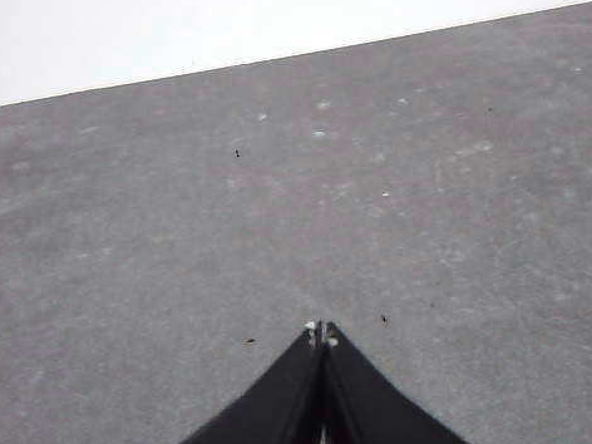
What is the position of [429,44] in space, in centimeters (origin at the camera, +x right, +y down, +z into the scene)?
(16.9, -22.5, 71.8)

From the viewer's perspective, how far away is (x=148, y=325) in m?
0.337

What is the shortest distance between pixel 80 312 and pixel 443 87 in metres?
0.418

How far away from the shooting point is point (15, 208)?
0.493 metres

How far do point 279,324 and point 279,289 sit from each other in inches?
1.23

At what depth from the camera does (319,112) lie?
1.904 ft

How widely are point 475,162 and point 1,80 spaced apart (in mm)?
598

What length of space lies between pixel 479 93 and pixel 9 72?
1.855 feet

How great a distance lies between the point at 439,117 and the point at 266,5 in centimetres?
31.3

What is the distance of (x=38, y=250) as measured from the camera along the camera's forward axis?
42.8cm

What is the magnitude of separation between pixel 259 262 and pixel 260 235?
0.033 metres

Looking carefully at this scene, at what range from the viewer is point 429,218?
1.267 ft

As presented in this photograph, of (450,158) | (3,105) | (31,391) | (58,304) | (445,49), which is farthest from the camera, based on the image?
(3,105)

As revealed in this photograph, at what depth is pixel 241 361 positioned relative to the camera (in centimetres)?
30.0

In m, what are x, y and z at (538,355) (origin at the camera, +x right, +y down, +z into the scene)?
(0.118, 0.065, 0.272)

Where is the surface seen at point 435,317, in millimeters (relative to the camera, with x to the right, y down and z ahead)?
(76, 52, 305)

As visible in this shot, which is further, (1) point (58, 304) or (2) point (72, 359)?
(1) point (58, 304)

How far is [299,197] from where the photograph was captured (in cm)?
43.7

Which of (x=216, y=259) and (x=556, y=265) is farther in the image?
(x=216, y=259)

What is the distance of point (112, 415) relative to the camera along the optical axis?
28.4 centimetres

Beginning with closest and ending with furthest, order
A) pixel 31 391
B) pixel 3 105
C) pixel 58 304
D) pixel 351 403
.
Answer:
pixel 351 403 < pixel 31 391 < pixel 58 304 < pixel 3 105

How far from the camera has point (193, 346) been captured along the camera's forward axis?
0.316 meters

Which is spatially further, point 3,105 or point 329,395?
point 3,105
